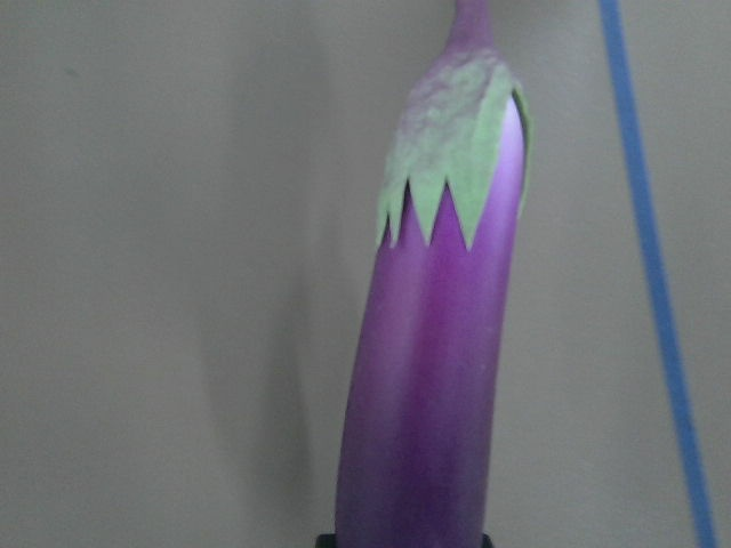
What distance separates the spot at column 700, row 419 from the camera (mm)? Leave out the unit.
263
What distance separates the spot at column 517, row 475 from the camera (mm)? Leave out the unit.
264
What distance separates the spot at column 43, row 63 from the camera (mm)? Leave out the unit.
272
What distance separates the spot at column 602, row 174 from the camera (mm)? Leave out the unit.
266
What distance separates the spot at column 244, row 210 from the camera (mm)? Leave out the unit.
268
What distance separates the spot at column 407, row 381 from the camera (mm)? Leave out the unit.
138
